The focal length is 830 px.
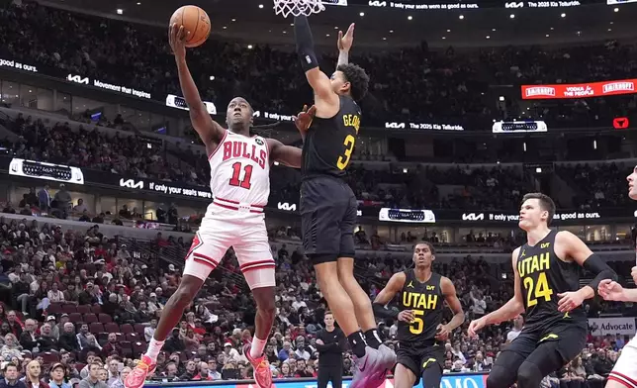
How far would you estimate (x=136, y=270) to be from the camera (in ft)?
90.3

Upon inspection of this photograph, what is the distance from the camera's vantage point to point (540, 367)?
307 inches

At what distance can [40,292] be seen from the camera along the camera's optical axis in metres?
22.3

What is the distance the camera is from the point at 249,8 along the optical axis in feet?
152

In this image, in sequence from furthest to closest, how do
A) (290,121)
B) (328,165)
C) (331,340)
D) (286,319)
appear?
(290,121)
(286,319)
(331,340)
(328,165)

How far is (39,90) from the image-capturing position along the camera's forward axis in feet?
128

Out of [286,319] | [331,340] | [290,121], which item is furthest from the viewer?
[290,121]

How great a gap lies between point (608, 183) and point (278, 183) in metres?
19.1

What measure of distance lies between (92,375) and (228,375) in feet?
13.2

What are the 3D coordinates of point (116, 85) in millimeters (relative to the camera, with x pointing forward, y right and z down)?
(38375, -9353, -5008)

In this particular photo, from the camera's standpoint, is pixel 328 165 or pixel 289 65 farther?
pixel 289 65

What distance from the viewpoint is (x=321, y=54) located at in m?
50.2

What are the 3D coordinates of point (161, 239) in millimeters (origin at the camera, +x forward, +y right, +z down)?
(34500, -6517, 1871)

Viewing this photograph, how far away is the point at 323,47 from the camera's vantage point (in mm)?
51250

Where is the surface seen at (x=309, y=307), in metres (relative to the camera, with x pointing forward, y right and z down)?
(29.81, -0.34, 4.07)

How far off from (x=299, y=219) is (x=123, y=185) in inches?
479

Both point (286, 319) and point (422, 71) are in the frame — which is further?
point (422, 71)

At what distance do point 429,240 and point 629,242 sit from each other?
11.3 m

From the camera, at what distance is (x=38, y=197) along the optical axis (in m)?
33.3

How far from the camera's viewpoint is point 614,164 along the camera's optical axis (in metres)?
48.1

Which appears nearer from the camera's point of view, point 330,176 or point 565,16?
point 330,176

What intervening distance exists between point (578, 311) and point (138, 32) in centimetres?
3932

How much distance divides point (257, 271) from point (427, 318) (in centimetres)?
308
